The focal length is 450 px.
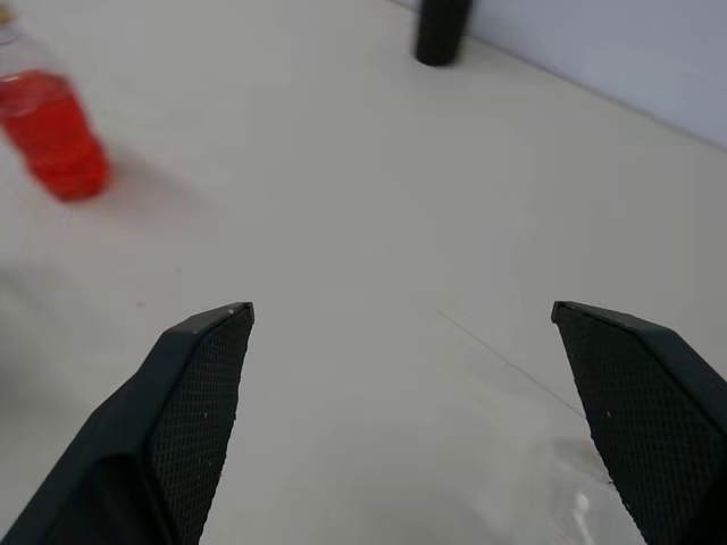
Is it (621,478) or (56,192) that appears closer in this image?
(621,478)

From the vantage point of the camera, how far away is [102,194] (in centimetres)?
40.2

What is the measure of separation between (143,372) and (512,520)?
0.263m

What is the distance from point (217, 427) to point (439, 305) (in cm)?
29.3

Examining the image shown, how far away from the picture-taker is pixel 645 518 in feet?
0.234

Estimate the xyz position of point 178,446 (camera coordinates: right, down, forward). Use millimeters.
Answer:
(-25, 25, 65)

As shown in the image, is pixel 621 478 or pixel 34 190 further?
pixel 34 190

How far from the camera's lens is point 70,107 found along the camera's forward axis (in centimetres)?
34.6

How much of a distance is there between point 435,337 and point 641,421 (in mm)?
269

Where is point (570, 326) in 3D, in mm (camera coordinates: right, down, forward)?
(48, 12, 98)

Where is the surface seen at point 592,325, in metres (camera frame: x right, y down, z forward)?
(0.047, 0.010, 0.088)

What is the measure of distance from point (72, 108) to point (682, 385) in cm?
41.6

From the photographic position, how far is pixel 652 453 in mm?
70

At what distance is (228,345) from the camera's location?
0.291ft

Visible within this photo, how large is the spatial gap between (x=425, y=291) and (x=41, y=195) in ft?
1.136

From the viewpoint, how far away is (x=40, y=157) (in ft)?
1.149

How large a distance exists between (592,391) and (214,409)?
0.238 ft

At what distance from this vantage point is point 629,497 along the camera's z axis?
7.5 cm

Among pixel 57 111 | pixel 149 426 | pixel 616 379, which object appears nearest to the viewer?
pixel 149 426

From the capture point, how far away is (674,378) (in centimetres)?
6.6

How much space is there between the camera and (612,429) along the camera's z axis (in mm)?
81

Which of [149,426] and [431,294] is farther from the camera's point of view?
[431,294]

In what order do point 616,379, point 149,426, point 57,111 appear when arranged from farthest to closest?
point 57,111, point 616,379, point 149,426
